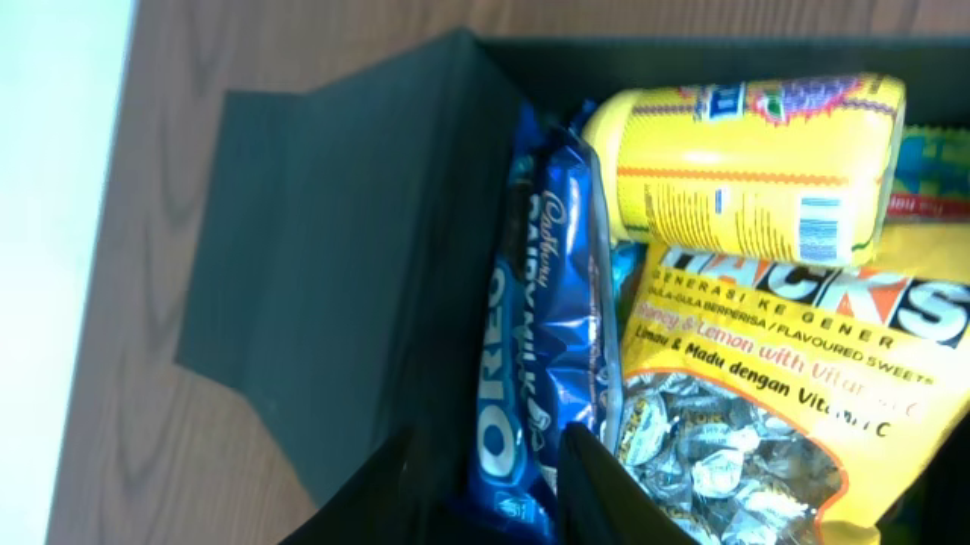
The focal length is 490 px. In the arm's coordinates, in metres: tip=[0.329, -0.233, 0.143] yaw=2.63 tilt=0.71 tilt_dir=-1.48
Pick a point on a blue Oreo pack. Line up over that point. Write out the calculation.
Blue Oreo pack: pixel (570, 350)
Going straight down, the gripper lands at: (592, 396)
Error right in the image ~ -0.007 m
Error up in the image ~ 0.016 m
Image right, in the arm's axes = (cos(yaw), sin(yaw)) = (cos(2.63), sin(2.63)) = (-0.872, 0.490)
Image up, in the arm's axes = (-sin(yaw), cos(yaw)) = (-0.490, -0.872)
Move = error right * image right + error up * image up = -0.007 * (-0.872, 0.490) + 0.016 * (-0.490, -0.872) = (-0.002, -0.017) m
New position = tip + move = (0.329, -0.233) + (-0.002, -0.017) = (0.327, -0.250) m
Length of the move = sqrt((-0.002)**2 + (-0.017)**2) = 0.017 m
Already lined up (within 0.02 m)? 0.017 < 0.02, so yes
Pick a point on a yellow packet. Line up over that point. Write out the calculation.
Yellow packet: pixel (823, 348)
Going straight down, the gripper lands at: (592, 396)
Error right in the image ~ 0.069 m
Error up in the image ~ 0.018 m
Image right, in the arm's axes = (cos(yaw), sin(yaw)) = (cos(2.63), sin(2.63)) = (-0.872, 0.490)
Image up, in the arm's axes = (-sin(yaw), cos(yaw)) = (-0.490, -0.872)
Move = error right * image right + error up * image up = 0.069 * (-0.872, 0.490) + 0.018 * (-0.490, -0.872) = (-0.069, 0.018) m
New position = tip + move = (0.329, -0.233) + (-0.069, 0.018) = (0.260, -0.215) m
Length of the move = sqrt((-0.069)**2 + 0.018**2) = 0.071 m
Already lined up (within 0.02 m)? 0.071 >= 0.02, so no
